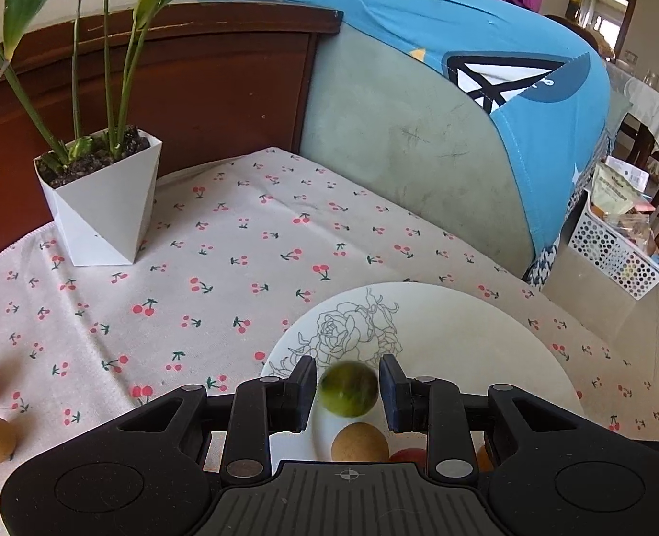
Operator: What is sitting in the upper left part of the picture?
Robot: It is a green plant growing in a white, angular pot.
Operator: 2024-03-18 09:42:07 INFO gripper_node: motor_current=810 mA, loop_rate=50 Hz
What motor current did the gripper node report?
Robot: The gripper node reported a motor current of 810 mA.
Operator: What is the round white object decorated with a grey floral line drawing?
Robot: A plate
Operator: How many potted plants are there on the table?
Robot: Just one
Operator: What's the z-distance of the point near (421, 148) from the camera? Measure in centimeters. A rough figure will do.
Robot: 35
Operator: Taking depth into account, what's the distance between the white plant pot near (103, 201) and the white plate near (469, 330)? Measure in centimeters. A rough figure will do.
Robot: 26
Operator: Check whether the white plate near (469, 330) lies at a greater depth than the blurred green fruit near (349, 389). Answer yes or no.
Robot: Yes
